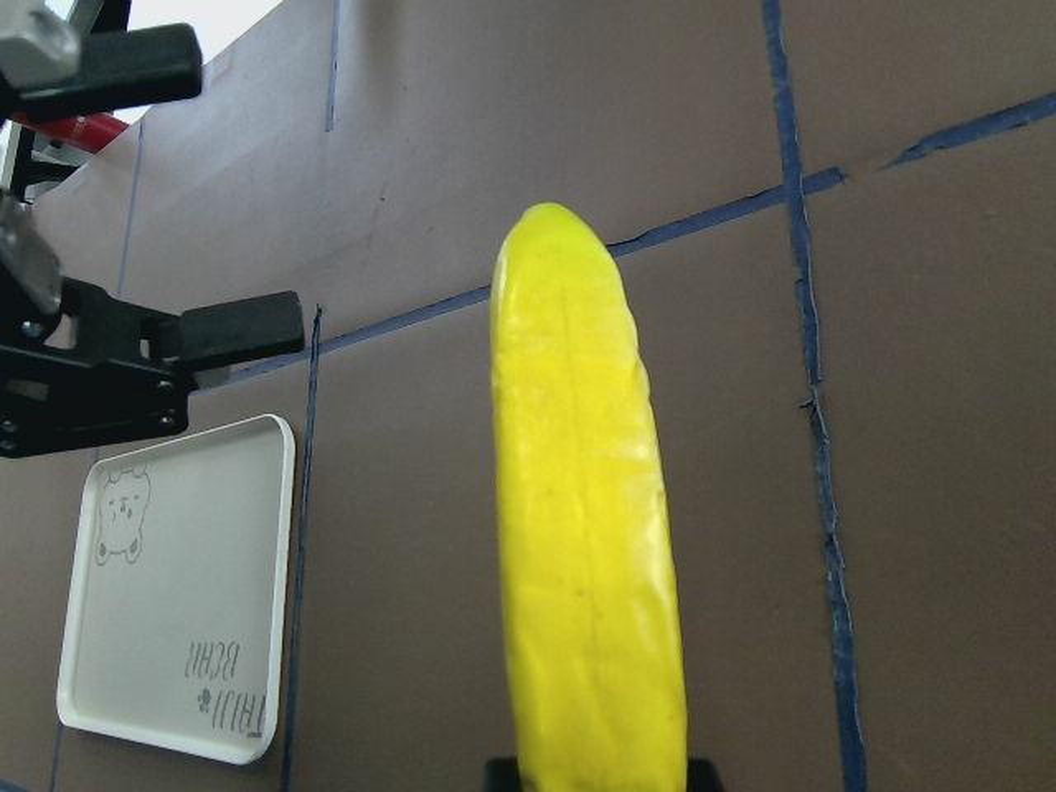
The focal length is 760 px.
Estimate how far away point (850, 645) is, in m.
0.33
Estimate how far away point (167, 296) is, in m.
0.83
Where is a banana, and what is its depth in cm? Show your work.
Position in the image: (584, 540)
Opposite edges: (498, 506), (664, 494)
Span in pixels = sqrt((664 - 498)^2 + (506 - 494)^2) = 166 px
Real span: about 2.8 cm
Depth = focal length * real span / span in pixels = 760 * 2.8 / 166 = 12.8 cm
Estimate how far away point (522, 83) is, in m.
0.53
